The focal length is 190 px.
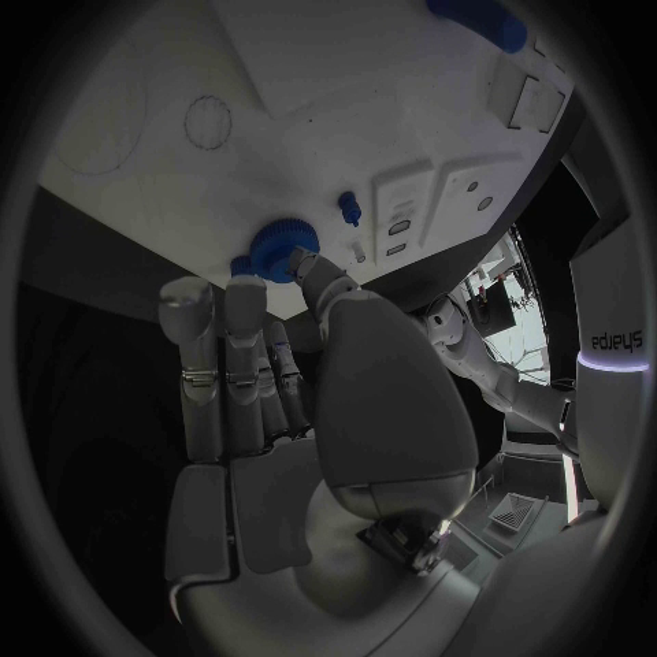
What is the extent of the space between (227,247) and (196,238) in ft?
0.085

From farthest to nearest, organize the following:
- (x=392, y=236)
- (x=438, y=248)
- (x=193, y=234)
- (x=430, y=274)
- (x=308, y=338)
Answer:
(x=308, y=338) > (x=430, y=274) > (x=438, y=248) > (x=392, y=236) > (x=193, y=234)

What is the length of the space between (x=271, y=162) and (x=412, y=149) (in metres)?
0.096

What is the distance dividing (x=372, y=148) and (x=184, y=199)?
119 millimetres

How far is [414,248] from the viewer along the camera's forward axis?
8.50 inches

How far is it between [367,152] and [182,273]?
6.41 inches

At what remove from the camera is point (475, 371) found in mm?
369

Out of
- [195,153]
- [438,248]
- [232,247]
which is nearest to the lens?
[195,153]

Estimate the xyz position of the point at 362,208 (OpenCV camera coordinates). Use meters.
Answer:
(0.032, -0.080, 0.139)

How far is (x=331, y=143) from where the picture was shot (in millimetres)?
86

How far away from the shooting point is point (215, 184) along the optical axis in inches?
3.24

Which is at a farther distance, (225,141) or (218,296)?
(218,296)

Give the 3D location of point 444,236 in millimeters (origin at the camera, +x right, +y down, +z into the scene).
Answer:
(163, -100, 207)

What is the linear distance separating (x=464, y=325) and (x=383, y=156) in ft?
1.380

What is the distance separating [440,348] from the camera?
15.15 inches

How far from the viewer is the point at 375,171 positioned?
0.110 m

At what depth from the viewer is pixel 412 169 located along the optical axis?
0.109 meters

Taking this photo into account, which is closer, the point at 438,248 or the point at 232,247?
the point at 232,247

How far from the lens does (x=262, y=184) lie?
9.5 centimetres

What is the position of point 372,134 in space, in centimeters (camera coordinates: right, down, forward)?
(2.9, -9.3, 8.5)

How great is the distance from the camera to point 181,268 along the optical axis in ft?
0.408

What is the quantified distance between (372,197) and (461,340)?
1.280 ft

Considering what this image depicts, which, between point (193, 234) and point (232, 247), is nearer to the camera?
point (193, 234)
